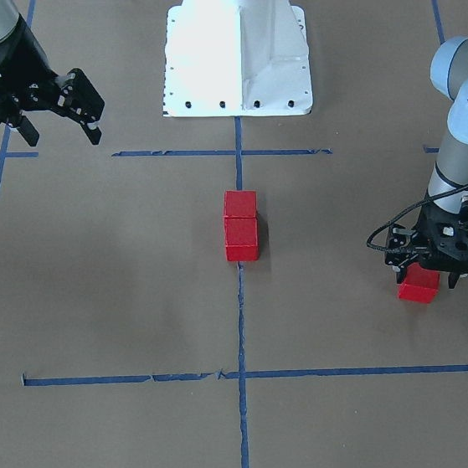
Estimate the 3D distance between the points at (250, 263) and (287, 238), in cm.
7.5
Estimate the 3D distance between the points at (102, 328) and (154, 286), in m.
0.099
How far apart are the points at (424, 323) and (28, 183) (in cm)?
68.1
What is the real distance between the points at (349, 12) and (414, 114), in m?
0.267
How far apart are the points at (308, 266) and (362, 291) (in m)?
0.093
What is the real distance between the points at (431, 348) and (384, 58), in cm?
59.4
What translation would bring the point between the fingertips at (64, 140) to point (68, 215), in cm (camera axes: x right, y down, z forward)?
-5.7, 7.3, 16.7
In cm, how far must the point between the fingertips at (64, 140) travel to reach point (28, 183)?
23.9
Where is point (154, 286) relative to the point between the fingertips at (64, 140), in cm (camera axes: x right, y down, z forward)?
9.0, 18.9, 12.6
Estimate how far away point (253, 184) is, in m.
0.967
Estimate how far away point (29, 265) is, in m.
0.887
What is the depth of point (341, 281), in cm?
90.3
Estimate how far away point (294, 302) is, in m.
0.886
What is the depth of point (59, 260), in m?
0.897
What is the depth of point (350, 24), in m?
1.135
